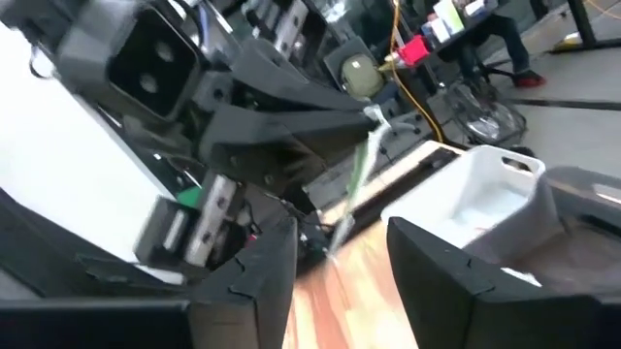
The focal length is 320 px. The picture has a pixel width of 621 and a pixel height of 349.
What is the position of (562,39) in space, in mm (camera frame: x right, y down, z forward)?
(2224, -1216, 2804)

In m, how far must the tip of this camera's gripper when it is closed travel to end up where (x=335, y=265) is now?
0.51

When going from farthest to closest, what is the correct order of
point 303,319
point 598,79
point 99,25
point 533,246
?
point 598,79 > point 303,319 > point 533,246 > point 99,25

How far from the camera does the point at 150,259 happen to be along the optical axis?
0.503 feet

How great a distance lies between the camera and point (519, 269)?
0.36m

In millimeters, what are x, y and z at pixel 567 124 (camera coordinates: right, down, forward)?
(1527, -299, 1889)

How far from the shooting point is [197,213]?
0.17 meters

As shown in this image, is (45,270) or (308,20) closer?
(308,20)

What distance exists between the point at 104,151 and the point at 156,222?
11.790 ft

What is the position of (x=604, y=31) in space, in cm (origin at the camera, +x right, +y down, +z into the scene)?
(230.5, -114.0, 249.3)

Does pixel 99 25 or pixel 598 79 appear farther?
pixel 598 79

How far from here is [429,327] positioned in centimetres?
7.6

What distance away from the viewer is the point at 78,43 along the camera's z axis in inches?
5.81

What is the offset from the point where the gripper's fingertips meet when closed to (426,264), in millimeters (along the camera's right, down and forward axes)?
(16, 4, -33)

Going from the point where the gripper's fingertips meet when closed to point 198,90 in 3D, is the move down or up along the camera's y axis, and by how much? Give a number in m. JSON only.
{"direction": "up", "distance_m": 0.064}

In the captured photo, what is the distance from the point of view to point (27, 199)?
2.64 m

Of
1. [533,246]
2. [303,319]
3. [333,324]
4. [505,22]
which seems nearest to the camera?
[533,246]

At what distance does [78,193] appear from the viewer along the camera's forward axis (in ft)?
9.48

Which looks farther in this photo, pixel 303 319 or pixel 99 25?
pixel 303 319

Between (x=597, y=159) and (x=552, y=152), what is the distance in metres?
0.24

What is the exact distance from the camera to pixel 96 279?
22.76 inches

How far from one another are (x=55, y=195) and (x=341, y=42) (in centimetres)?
310.8

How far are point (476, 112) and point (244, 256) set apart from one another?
6.961 ft

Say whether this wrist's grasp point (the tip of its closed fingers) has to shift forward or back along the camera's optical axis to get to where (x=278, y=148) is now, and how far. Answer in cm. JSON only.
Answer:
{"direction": "forward", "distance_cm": 4.6}

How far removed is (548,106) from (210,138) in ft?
8.79

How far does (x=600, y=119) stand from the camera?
5.745 feet

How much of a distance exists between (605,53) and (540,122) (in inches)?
34.14
